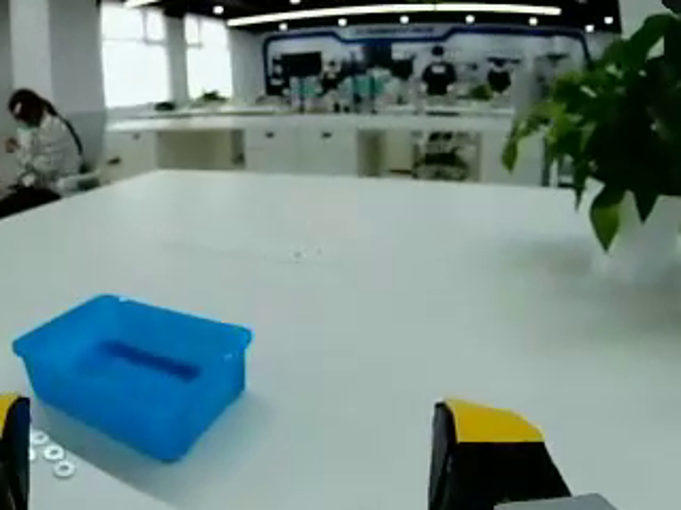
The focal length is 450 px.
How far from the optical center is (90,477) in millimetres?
244

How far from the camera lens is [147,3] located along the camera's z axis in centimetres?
441.7

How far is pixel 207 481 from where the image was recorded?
0.858 ft

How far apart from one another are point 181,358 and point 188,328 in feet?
0.106

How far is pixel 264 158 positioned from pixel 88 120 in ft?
3.887

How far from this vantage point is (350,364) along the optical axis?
405 millimetres

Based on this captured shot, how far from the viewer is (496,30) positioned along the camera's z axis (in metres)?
4.575

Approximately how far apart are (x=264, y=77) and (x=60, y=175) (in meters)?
4.037

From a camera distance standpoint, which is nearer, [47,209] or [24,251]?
[24,251]

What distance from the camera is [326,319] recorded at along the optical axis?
48.2 cm

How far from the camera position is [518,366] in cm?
39.3

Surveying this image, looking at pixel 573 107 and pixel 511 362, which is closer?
pixel 511 362

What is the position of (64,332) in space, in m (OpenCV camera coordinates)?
(-0.239, 0.078, 0.342)

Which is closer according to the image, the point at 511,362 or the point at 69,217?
the point at 511,362

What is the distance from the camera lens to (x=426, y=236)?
74.0 centimetres

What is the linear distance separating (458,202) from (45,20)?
393.7 centimetres

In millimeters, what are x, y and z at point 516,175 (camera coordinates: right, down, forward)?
(1097, -441, 2586)
